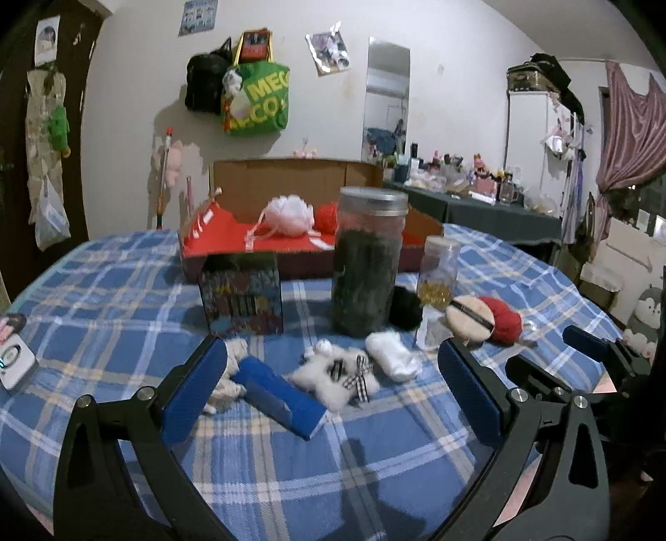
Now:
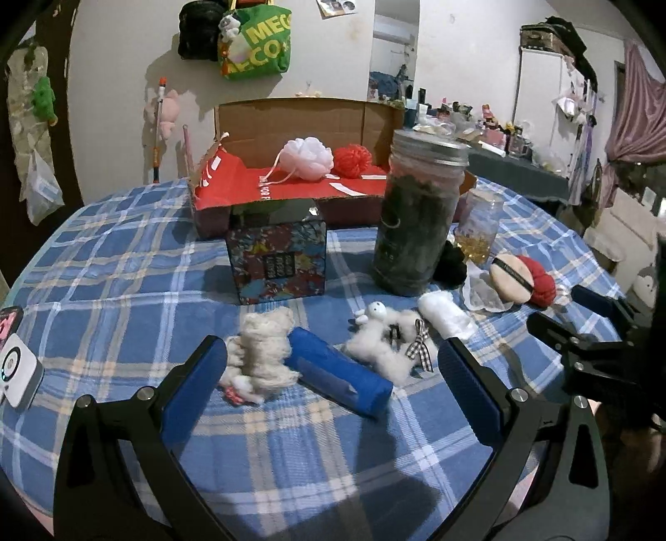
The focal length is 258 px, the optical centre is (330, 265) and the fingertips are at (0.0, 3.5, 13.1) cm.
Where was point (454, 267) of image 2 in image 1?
[409, 311]
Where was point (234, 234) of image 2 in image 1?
[204, 276]
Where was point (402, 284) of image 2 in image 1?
[356, 327]
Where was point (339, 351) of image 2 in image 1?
[283, 378]
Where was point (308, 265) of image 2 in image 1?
[267, 306]
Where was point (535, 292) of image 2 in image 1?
[496, 329]
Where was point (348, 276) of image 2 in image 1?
[307, 319]
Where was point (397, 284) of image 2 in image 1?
[351, 326]
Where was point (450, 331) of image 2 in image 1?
[391, 366]
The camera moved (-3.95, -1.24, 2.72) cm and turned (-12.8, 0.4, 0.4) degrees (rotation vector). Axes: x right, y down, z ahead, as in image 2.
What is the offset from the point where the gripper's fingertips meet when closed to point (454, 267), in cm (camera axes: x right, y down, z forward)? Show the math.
Match in image 1: (409, 311)
Lens distortion: too large to triangulate
Estimated depth ≈ 21.6 cm
Right of the camera ≈ 11.3 cm
Down from the camera ≈ 0.1 cm
Offset = (right, down, depth) − fingertips = (11.3, 0.1, 21.6) − (0.0, 3.5, 13.1) = (11.3, -3.4, 8.5) cm
Would the fingertips close on that exact spot? no
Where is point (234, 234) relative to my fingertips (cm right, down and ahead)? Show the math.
Match in image 1: (204, 276)
Lens distortion: too large to triangulate
Estimated depth ≈ 15.6 cm
Right of the camera ≈ -6.2 cm
Down from the camera ≈ -2.0 cm
Offset = (right, down, depth) − fingertips = (-6.2, -2.0, 15.6) − (0.0, 3.5, 13.1) = (-6.2, -5.5, 2.5) cm
Would the fingertips close on that exact spot? no
